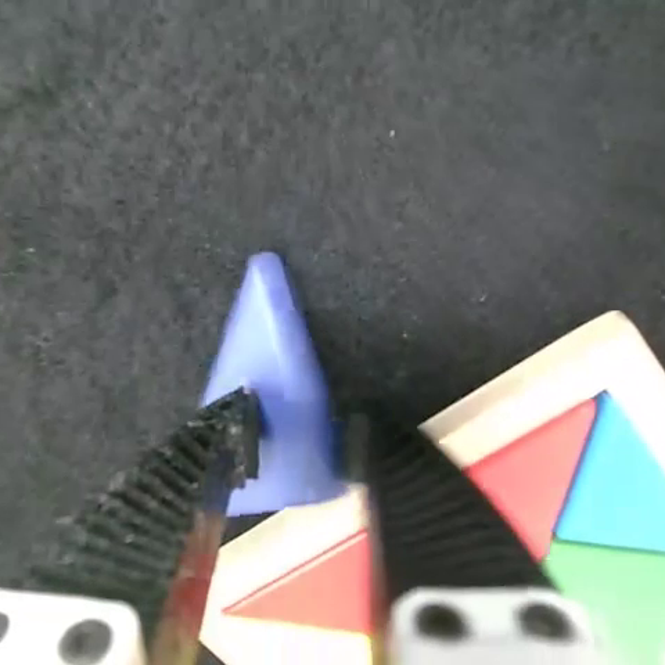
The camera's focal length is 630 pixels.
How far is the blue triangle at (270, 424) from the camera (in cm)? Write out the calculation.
Actual size: about 4.5 cm
Edge pixels: (240, 288), (289, 504)
Apparent size = sqrt((289 - 240)^2 + (504 - 288)^2) = 221 px
Distance = focal length * actual size / apparent size = 630 * 4.5 / 221 = 12.8 cm
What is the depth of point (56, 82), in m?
0.110
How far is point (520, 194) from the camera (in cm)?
11.4
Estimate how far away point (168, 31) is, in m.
0.106
